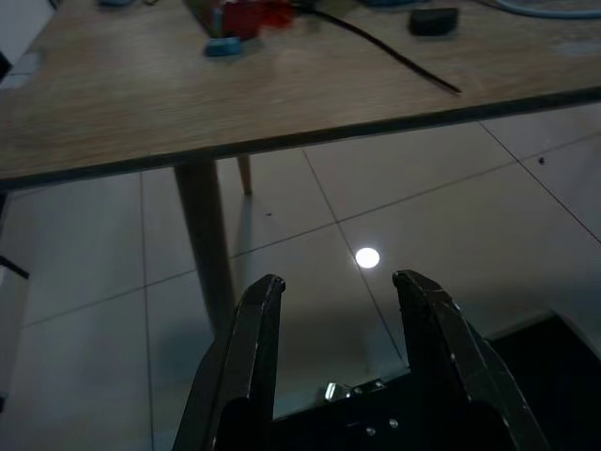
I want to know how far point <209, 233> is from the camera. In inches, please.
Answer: In this image, the depth of point <209, 233> is roughly 17 inches.
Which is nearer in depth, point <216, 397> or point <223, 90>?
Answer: Of point <216, 397> and point <223, 90>, nearest the camera position is point <216, 397>.
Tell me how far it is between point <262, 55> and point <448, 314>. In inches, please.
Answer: The segment joining point <262, 55> and point <448, 314> has a length of 11 inches.
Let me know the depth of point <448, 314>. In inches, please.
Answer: The camera sees point <448, 314> at a depth of 3 inches.
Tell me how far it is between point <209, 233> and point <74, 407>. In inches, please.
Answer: Between point <209, 233> and point <74, 407>, the distance is 27 inches.
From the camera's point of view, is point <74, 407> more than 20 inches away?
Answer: yes
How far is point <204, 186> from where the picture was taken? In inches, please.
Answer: The estimated depth of point <204, 186> from the camera is 15 inches.
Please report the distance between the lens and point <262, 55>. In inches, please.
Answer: Relative to the camera, point <262, 55> sits at a depth of 12 inches.
